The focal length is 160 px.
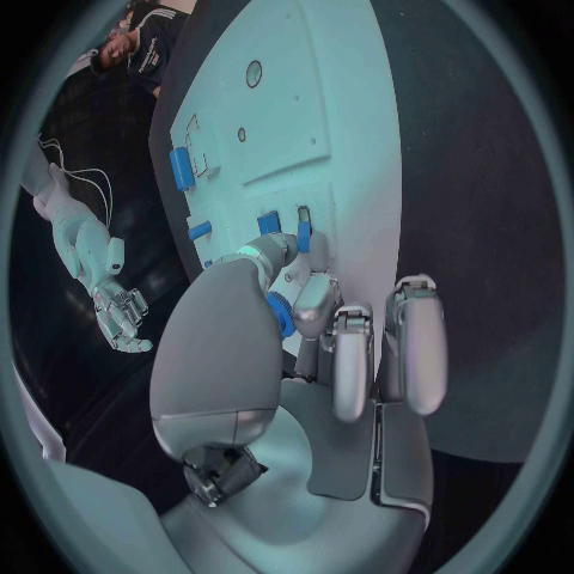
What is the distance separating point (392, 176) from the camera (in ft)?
0.27

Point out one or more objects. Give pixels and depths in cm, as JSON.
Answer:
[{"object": "small blue peg", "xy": [303, 234], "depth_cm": 12.8}]

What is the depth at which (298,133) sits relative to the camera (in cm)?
10.3

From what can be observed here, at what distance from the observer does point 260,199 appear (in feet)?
0.51

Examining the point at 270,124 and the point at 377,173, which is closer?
the point at 377,173

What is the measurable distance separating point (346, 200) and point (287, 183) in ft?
0.18

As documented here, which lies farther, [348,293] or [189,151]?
[189,151]

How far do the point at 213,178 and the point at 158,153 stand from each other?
1.209 ft

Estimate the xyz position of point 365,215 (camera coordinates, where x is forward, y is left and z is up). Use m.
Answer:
(0.105, -0.056, 0.041)

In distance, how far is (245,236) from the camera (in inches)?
7.93

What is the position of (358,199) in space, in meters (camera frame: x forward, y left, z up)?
(0.103, -0.050, 0.050)

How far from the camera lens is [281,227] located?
15.2 centimetres

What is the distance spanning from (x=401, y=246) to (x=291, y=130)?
109mm

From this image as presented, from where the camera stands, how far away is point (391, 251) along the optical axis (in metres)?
0.10

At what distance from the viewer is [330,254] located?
0.14 meters

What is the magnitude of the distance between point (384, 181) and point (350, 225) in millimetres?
37

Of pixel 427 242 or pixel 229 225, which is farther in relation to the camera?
pixel 229 225

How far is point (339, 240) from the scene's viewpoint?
12.8 cm
